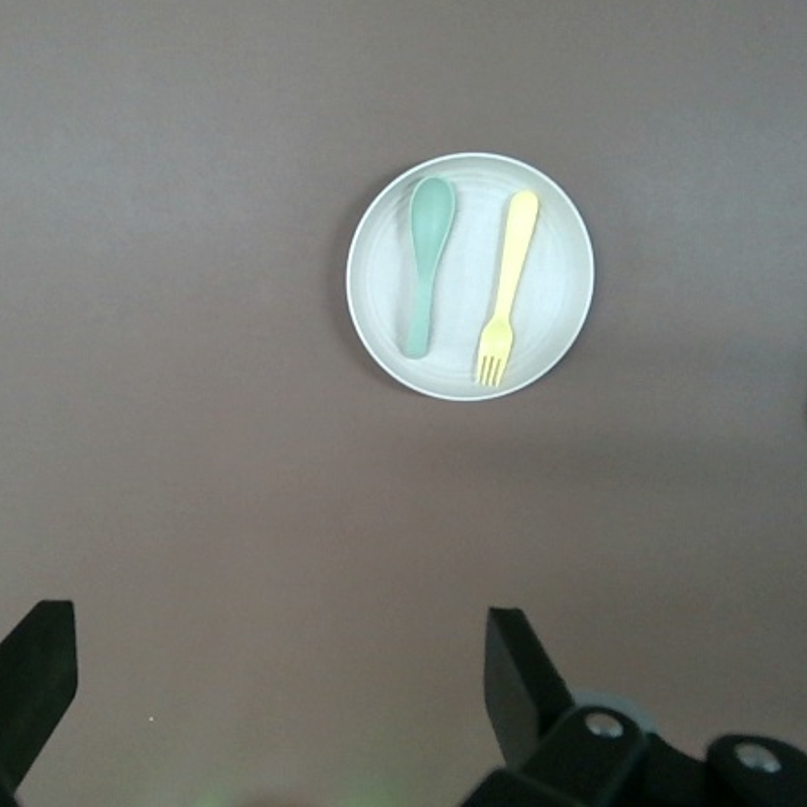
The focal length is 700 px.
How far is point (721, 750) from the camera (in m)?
0.099
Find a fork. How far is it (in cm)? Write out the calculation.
Location: (496, 335)
Endpoints: (487, 385), (525, 191)
Apparent span = √((525 − 487)² + (385 − 191)²) = 198 px
Physical span ≈ 16.1 cm
Distance = focal length × physical span / apparent span = 700 × 16.1 / 198 = 56.9 cm
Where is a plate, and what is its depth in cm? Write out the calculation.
Location: (554, 299)
Endpoints: (470, 153), (470, 399)
Apparent span = 399 − 153 = 246 px
Physical span ≈ 20.1 cm
Distance = focal length × physical span / apparent span = 700 × 20.1 / 246 = 57.2 cm
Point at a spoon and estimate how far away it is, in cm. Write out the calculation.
Location: (434, 196)
Endpoints: (426, 353), (433, 179)
Apparent span = √((433 − 426)² + (353 − 179)²) = 174 px
Physical span ≈ 14.2 cm
Distance = focal length × physical span / apparent span = 700 × 14.2 / 174 = 57.1 cm
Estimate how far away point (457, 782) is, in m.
0.667
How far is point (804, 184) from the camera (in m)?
0.559
